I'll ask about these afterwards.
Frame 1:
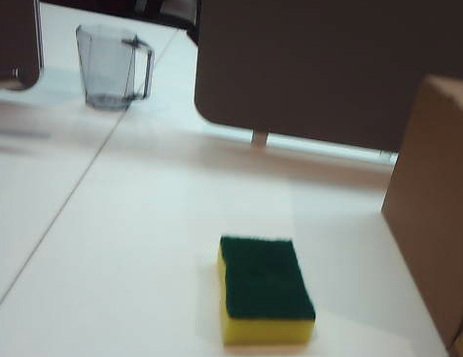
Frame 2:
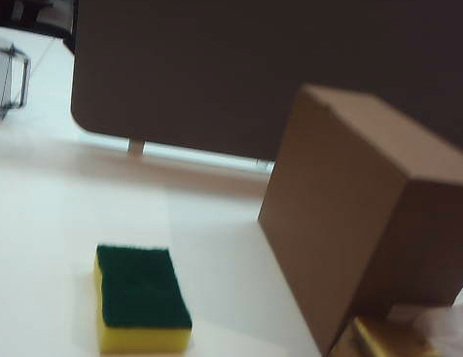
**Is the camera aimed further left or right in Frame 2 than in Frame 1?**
Right

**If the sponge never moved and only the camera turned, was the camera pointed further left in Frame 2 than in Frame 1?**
No

